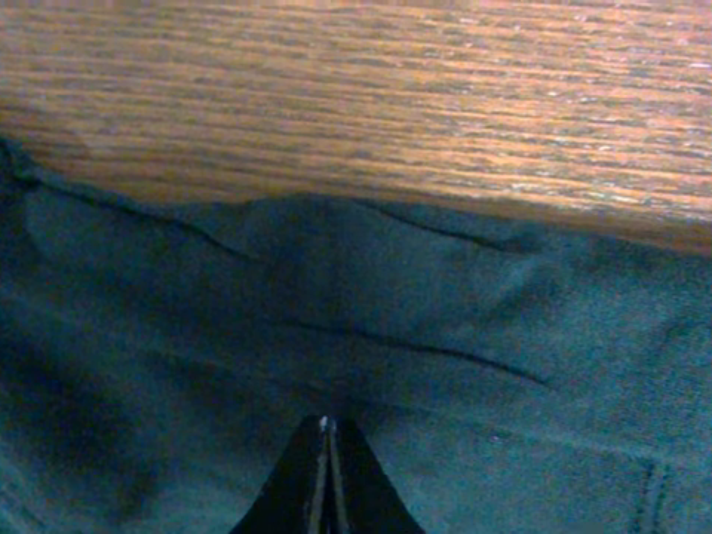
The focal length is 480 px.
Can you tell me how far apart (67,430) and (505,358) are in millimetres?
96

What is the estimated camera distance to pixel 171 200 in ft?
0.359

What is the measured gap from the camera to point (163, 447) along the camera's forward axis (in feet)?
0.339

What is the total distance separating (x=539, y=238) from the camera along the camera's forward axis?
0.101 metres

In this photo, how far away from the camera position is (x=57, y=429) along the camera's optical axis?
4.00 inches

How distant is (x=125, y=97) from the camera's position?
0.110 m

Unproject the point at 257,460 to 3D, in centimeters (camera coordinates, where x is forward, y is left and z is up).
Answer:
(10.2, 2.1, -4.2)

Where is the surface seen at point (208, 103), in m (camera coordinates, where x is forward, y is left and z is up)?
(0.110, 0.034, 0.038)

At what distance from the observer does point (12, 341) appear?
0.335 ft

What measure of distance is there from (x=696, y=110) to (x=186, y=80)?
0.112 metres

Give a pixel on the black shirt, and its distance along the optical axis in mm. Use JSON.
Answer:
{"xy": [153, 327], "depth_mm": 99}

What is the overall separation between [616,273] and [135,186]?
0.348 feet

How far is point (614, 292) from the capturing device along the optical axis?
0.098 m

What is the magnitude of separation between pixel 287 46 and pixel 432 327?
7.1 centimetres

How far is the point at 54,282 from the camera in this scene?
0.098 meters
